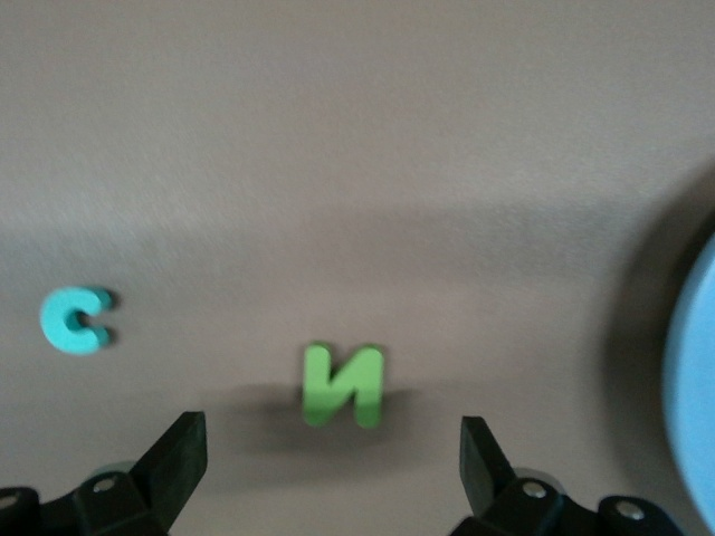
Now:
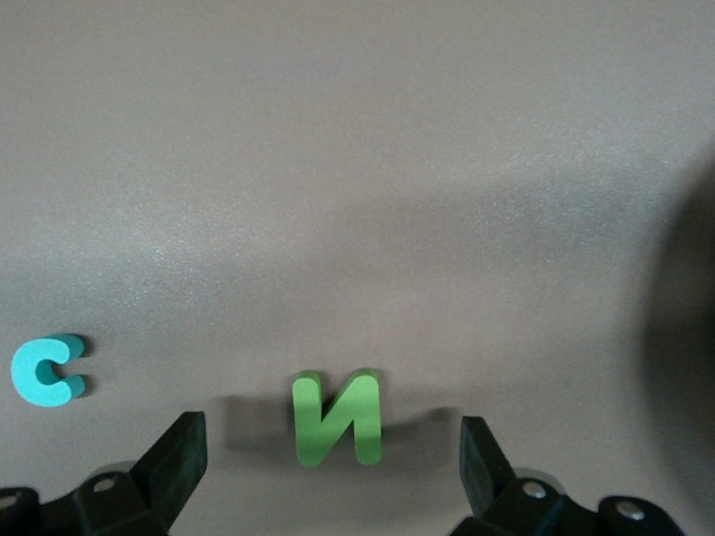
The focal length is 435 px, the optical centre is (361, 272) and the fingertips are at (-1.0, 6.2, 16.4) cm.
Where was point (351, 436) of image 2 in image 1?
[353, 403]
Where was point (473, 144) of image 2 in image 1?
[484, 156]
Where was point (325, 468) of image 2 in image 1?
[327, 429]
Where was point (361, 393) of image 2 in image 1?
[365, 364]
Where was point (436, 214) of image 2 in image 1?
[446, 215]
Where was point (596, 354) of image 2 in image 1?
[566, 348]
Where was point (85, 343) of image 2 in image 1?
[113, 298]
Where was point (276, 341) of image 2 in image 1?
[292, 311]
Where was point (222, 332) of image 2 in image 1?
[244, 299]
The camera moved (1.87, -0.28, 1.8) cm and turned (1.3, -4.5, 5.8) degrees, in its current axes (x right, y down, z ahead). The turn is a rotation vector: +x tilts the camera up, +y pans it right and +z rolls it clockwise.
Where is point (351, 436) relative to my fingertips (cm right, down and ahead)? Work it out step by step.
In image 1: (353, 403)
Lens distortion: small
Without the rotation = (353, 403) rotated by (-1.3, 4.5, -5.8) degrees = (401, 413)
Disparity in x = 401 - 351 = 50 px
Pixels from centre = 401 - 361 = 40 px
Depth = (focal length · move right - pixels from centre · move ahead) / disparity = (435 · 1.87 - 40 · 1.8) / 50 = (813.45 - 72) / 50 = 741.45 / 50 = 14.8 cm
Right of the camera = (x - centre x) · depth / focal length = (351 - 361) · 14.8 / 435 = -0.3 cm
Down from the camera = (y - centre y) · depth / focal length = (436 - 272) · 14.8 / 435 = 5.6 cm
From the fingertips = (right, down, depth) - fingertips = (-0.3, 5.6, 14.8) - (-1.0, 6.2, 16.4) = (0.7, -0.6, -1.6) cm
Would the fingertips close on that exact spot? yes
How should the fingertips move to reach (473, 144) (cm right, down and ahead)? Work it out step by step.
In image 1: (484, 156)
Lens distortion: small
Without the rotation = (484, 156) rotated by (-1.3, 4.5, -5.8) degrees = (509, 150)
Disparity in x = 509 - 473 = 36 px
Pixels from centre = 509 - 361 = 148 px
Depth = (focal length · move right - pixels from centre · move ahead) / disparity = (435 · 1.87 - 148 · 1.8) / 36 = (813.45 - 266.4) / 36 = 547.05 / 36 = 15.2 cm
Right of the camera = (x - centre x) · depth / focal length = (473 - 361) · 15.2 / 435 = 3.9 cm
Down from the camera = (y - centre y) · depth / focal length = (144 - 272) · 15.2 / 435 = -4.5 cm
From the fingertips = (right, down, depth) - fingertips = (3.9, -4.5, 15.2) - (-1.0, 6.2, 16.4) = (4.9, -10.7, -1.2) cm
Would the fingertips close on that exact spot? no
